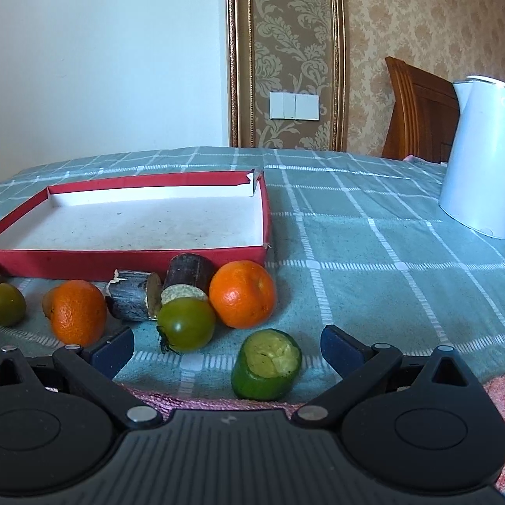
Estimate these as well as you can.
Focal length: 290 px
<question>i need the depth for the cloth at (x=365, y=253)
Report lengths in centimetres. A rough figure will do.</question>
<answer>roughly 26 cm</answer>
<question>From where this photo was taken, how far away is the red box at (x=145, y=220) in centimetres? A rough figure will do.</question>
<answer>roughly 32 cm</answer>
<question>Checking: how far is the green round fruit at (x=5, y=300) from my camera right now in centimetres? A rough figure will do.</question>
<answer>roughly 17 cm</answer>
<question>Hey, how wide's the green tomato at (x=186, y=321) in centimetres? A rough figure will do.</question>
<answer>roughly 3 cm</answer>
